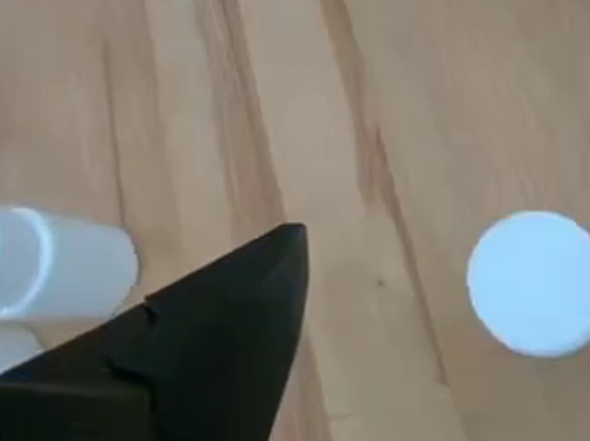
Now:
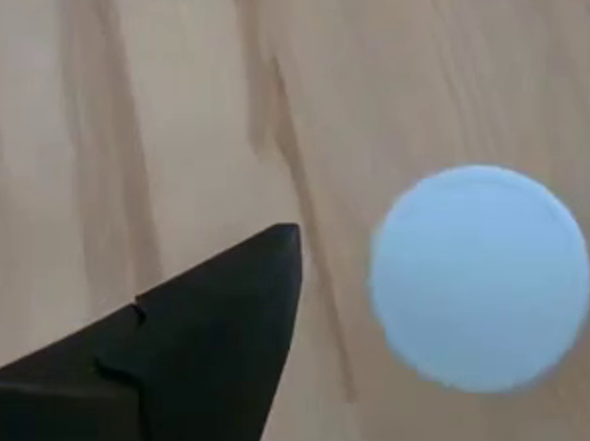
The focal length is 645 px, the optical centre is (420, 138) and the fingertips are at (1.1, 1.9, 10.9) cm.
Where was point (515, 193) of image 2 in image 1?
[561, 231]
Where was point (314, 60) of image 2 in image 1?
[407, 135]
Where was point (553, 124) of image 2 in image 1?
[587, 180]
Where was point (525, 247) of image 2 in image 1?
[567, 264]
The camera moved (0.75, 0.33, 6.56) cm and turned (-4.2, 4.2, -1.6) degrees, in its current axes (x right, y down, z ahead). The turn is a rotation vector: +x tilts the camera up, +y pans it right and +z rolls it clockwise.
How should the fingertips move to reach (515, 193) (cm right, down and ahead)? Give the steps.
Match in image 1: (561, 231)
Lens distortion: small, but there's too little parallax to triangulate reliably
Depth ≈ 10.0 cm
Right of the camera = (x − centre x) × depth / focal length = (515 − 420) × 10.0 / 645 = 1.5 cm
Down from the camera = (y − centre y) × depth / focal length = (193 − 138) × 10.0 / 645 = 0.9 cm
From the fingertips = (right, down, depth) − fingertips = (1.5, 0.9, 10.0) − (1.1, 1.9, 10.9) = (0.4, -1.0, -0.9) cm
Is that point where the fingertips would close? maybe
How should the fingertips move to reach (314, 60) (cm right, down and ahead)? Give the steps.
Match in image 1: (407, 135)
Lens distortion: small
Without the rotation = (407, 135) rotated by (4.2, -4.2, 1.6) degrees = (360, 86)
Disparity in x = 360 − 314 = 46 px
Pixels from centre = 360 − 420 = -60 px
Depth = (focal length × move right − pixels from centre × move ahead) / disparity = (645 × 0.75 − (-60) × 6.56) / 46 = (483.75 − (-393.6)) / 46 = 877.35 / 46 = 19.1 cm
Right of the camera = (x − centre x) × depth / focal length = (314 − 420) × 19.1 / 645 = -3.1 cm
Down from the camera = (y − centre y) × depth / focal length = (60 − 138) × 19.1 / 645 = -2.3 cm
From the fingertips = (right, down, depth) − fingertips = (-3.1, -2.3, 19.1) − (1.1, 1.9, 10.9) = (-4.2, -4.2, 8.2) cm
Is that point where the fingertips would close? no
